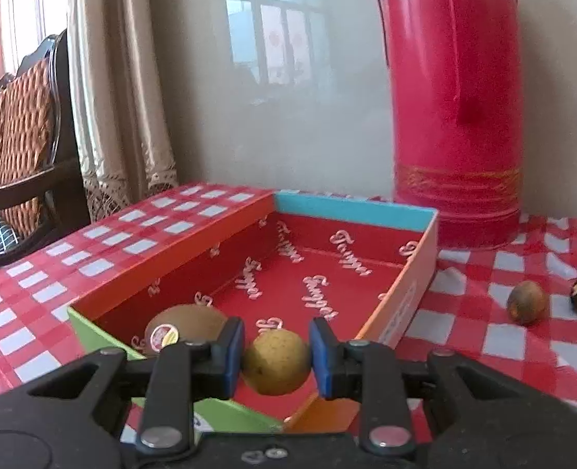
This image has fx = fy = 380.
With pixel <202, 380> set to zero depth, pixel <107, 158> sits at 0.562 meters.
The camera sees pixel <400, 293> at a depth of 0.216 meters.
distance from pixel <163, 271> to pixel <418, 358> is roughly 0.188 meters
Looking at pixel <163, 271> and pixel <418, 358>, the camera sits closer to pixel <418, 358>.
The z-distance from the camera to pixel <152, 217> is 0.531 meters.
The Euclidean distance from pixel <107, 158> to pixel <400, 293> measures 0.615 meters.
